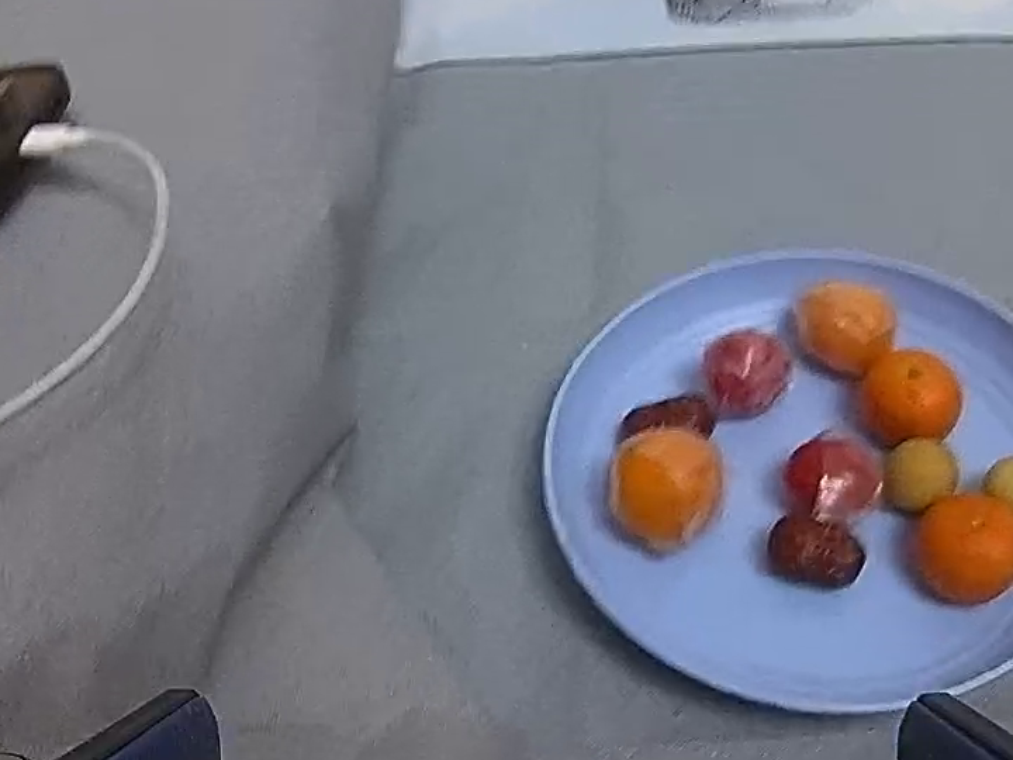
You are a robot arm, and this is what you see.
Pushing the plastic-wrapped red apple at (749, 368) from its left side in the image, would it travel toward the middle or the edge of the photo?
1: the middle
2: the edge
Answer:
2
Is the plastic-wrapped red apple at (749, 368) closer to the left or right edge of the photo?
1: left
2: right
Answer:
2
